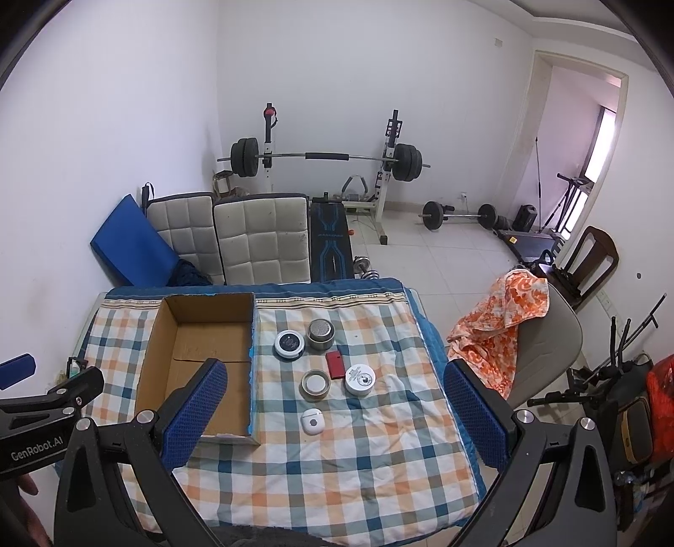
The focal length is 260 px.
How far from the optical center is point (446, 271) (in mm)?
2025

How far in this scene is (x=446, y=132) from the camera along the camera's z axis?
1.980 m

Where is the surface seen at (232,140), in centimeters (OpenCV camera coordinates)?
(-91.0, -130.0, 192.8)

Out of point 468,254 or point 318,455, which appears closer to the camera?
point 318,455

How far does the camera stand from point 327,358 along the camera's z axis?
61.6 centimetres

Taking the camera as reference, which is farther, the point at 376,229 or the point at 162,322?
the point at 376,229

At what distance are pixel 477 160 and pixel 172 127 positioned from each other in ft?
8.891

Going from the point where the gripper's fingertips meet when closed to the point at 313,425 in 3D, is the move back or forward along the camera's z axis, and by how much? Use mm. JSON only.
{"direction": "forward", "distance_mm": 362}

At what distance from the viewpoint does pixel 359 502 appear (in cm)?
37.8

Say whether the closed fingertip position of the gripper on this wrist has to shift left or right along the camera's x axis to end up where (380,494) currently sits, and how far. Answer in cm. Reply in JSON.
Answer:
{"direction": "right", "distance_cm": 9.1}

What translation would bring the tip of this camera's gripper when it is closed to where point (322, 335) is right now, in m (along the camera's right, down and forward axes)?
(-0.031, 0.081, 0.482)

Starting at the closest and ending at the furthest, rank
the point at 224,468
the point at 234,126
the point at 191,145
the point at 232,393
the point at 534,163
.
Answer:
the point at 224,468, the point at 232,393, the point at 191,145, the point at 234,126, the point at 534,163

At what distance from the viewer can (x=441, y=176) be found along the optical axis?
234.9cm

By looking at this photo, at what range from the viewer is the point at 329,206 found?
86.99 inches

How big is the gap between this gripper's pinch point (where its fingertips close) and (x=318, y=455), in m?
0.446

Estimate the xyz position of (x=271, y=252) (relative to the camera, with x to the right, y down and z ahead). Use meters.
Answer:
(-0.277, -0.146, 1.103)

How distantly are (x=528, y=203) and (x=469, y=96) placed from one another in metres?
1.650

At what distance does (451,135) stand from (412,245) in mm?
1186

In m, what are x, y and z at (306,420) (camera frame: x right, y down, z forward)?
(-0.059, 0.287, 0.497)

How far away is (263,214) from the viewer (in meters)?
0.994

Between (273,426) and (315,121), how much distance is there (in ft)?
7.175

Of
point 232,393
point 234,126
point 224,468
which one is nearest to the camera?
point 224,468

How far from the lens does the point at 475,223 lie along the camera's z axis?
2.667m

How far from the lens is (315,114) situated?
71.89 inches

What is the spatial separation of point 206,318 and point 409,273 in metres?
1.637

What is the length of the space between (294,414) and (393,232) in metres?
2.086

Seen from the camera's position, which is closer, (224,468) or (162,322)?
(224,468)
